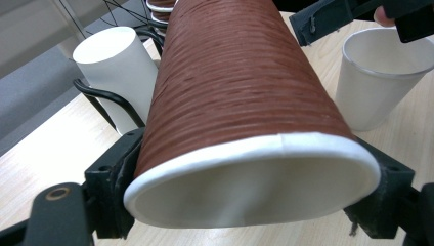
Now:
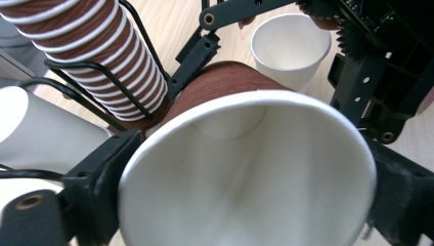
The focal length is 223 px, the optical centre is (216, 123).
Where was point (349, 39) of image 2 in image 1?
moved
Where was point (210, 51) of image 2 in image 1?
moved
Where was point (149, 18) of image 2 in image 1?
hidden
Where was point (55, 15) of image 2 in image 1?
out of view
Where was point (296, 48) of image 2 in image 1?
[388, 67]
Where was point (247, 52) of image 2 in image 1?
[323, 72]
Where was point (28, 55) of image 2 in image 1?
hidden
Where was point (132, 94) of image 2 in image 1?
hidden
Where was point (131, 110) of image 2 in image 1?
hidden
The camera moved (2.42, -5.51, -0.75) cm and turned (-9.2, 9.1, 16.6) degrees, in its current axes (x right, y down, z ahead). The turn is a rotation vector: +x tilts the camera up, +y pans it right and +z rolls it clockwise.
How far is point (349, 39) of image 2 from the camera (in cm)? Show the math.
In image 1: it moved, so can't triangulate
Depth: about 10.1 cm
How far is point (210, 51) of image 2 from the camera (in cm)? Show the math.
In image 1: it moved, so can't triangulate
Depth: about 11.7 cm
